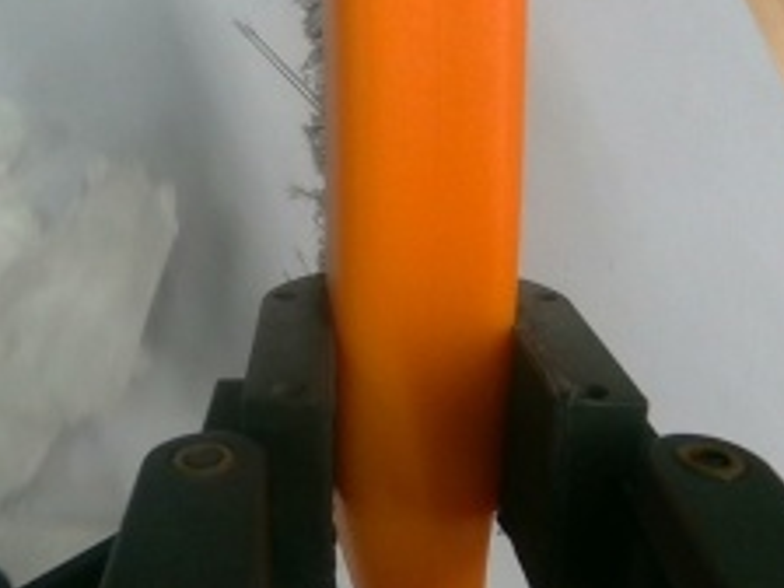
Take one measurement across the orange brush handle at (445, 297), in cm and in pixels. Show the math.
Real span ~ 2.1 cm
Opposite edges: (334, 297), (512, 297)
Span in the image = 512 - 334 = 178 px
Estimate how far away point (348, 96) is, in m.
0.084
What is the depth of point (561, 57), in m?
0.245
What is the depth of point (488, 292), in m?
0.088
